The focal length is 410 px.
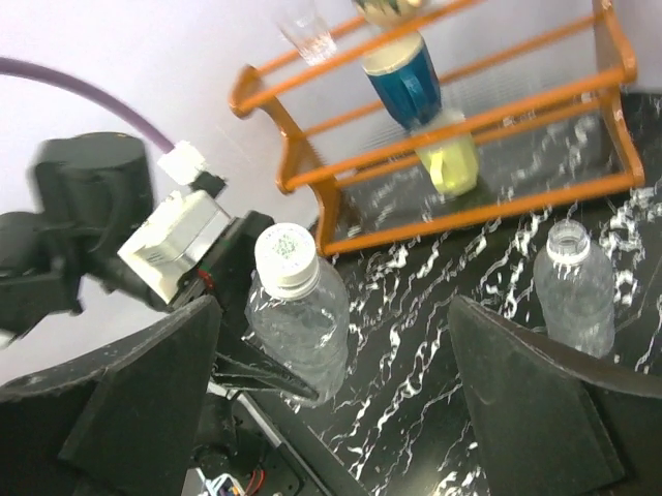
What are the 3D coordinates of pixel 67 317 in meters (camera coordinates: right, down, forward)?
(-0.446, 0.109, 0.669)

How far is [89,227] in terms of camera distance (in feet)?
0.914

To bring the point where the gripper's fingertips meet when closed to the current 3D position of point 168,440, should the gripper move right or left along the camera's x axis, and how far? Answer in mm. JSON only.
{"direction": "left", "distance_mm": 42}

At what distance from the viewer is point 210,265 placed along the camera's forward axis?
0.260 meters

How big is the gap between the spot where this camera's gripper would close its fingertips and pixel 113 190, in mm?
193

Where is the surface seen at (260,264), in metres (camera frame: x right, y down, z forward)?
(-0.036, 0.006, 0.195)

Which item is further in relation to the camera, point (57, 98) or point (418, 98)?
point (57, 98)

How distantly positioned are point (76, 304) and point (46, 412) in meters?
0.278

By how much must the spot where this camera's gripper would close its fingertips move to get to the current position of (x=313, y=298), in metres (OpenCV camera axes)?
(-0.010, 0.005, 0.070)

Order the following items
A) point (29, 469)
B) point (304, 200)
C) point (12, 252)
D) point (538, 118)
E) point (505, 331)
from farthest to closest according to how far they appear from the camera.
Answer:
point (304, 200) > point (538, 118) > point (12, 252) > point (505, 331) > point (29, 469)

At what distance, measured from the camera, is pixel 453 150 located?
1.883 ft

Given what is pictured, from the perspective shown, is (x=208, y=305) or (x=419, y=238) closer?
(x=208, y=305)

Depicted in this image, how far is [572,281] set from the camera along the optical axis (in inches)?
13.27

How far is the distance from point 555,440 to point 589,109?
70.4 cm

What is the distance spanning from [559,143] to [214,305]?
658 millimetres

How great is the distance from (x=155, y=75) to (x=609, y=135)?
0.699 metres

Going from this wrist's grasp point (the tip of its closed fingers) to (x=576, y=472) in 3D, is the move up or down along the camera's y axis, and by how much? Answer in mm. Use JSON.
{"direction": "down", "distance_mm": 20}

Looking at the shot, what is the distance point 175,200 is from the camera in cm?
22.0

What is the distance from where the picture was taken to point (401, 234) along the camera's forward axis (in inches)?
26.29

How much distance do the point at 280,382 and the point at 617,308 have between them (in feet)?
1.336

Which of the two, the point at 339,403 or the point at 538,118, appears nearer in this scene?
the point at 339,403

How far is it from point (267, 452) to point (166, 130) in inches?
20.86

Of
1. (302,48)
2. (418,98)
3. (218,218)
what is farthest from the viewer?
(302,48)

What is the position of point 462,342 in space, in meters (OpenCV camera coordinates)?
(0.042, 0.030, 0.132)

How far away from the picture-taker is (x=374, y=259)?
2.282 feet

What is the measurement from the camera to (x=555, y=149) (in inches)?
24.82

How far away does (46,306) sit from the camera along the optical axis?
0.921 feet
